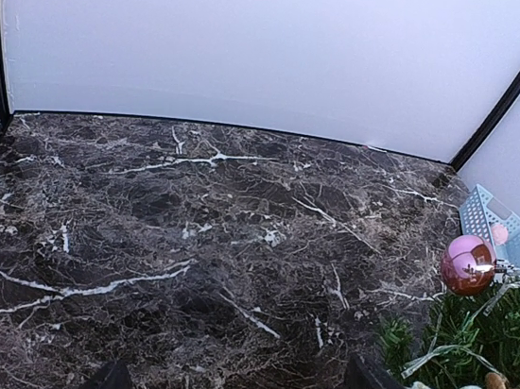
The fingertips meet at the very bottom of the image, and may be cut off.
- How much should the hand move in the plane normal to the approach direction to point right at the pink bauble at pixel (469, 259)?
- right by 17.0 centimetres, then down by 2.5 centimetres
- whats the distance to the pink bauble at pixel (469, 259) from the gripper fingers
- 19.7 centimetres
